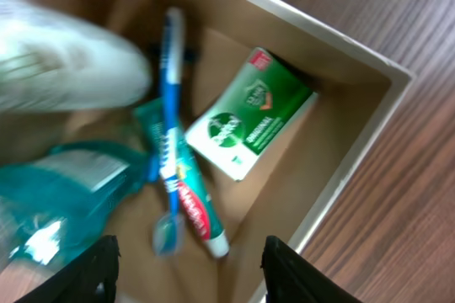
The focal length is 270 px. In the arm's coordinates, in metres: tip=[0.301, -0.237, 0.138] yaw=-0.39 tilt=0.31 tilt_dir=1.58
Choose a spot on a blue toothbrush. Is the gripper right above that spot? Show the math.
Blue toothbrush: at (168, 228)
Where the gripper would land: (212, 162)
Offset right in the picture ≈ -0.035 m
Offset up in the picture ≈ -0.055 m
Picture right, in the arm's axes = (cos(yaw), sin(yaw)) = (cos(-0.39), sin(-0.39)) = (0.925, -0.380)
Picture up, in the arm's axes = (-sin(yaw), cos(yaw)) = (0.380, 0.925)
Move = offset right × picture right + offset up × picture up = -0.035 × (0.925, -0.380) + (-0.055) × (0.380, 0.925) = (-0.053, -0.038) m
Goal = tip + move = (0.301, -0.237) + (-0.053, -0.038) = (0.248, -0.275) m
Length of the move = √((-0.053)² + (-0.038)²) = 0.065 m
Lined up (within 0.02 m)? 0.065 ≥ 0.02, so no
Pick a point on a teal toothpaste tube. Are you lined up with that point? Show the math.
Teal toothpaste tube: at (195, 197)
Where the gripper would land: (212, 162)
Offset right in the picture ≈ -0.012 m
Offset up in the picture ≈ -0.024 m
Picture right, in the arm's axes = (cos(yaw), sin(yaw)) = (cos(-0.39), sin(-0.39)) = (0.925, -0.380)
Picture up, in the arm's axes = (-sin(yaw), cos(yaw)) = (0.380, 0.925)
Move = offset right × picture right + offset up × picture up = -0.012 × (0.925, -0.380) + (-0.024) × (0.380, 0.925) = (-0.020, -0.018) m
Goal = tip + move = (0.301, -0.237) + (-0.020, -0.018) = (0.281, -0.255) m
Length of the move = √((-0.020)² + (-0.018)²) = 0.027 m
Lined up (within 0.02 m)? 0.027 ≥ 0.02, so no
